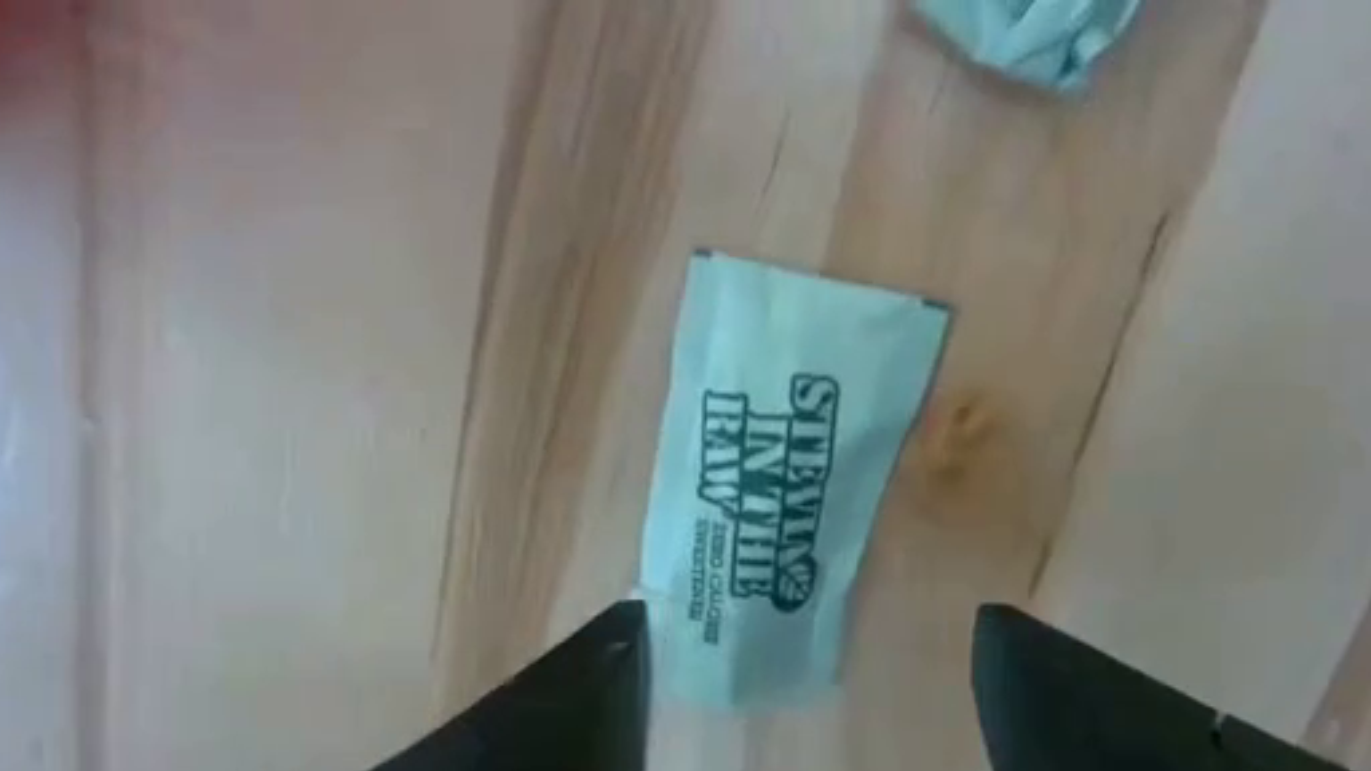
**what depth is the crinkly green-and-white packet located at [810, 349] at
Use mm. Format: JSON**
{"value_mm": 115}

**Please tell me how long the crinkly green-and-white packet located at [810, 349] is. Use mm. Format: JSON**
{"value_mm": 65}

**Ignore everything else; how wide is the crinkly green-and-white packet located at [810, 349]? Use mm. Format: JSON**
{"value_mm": 31}

